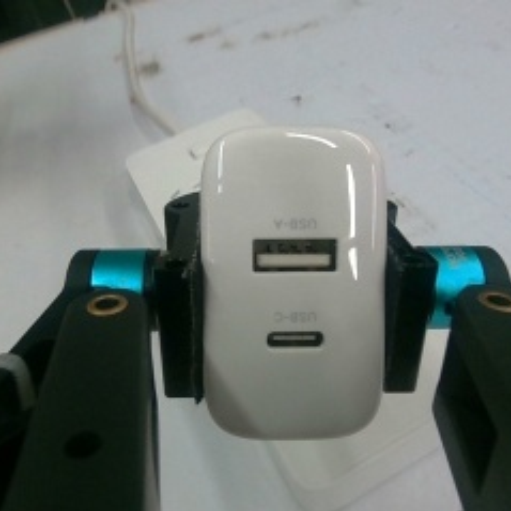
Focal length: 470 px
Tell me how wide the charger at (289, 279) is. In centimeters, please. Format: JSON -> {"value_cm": 3.4}
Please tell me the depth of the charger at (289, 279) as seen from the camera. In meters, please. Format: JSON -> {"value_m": 0.089}
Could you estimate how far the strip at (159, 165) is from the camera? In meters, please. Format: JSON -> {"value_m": 0.268}
